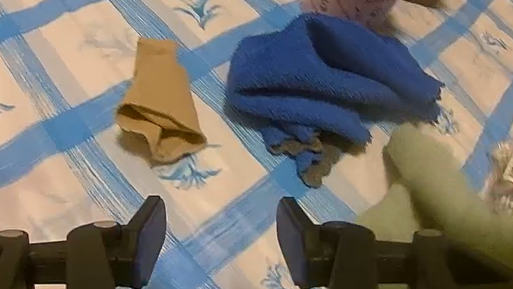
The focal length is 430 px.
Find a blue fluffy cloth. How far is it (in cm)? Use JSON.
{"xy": [307, 77], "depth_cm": 30.2}
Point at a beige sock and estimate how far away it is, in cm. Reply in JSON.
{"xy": [156, 108], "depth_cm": 27.5}
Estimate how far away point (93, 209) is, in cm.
25.1
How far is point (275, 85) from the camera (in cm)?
30.1
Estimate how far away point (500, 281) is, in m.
0.067
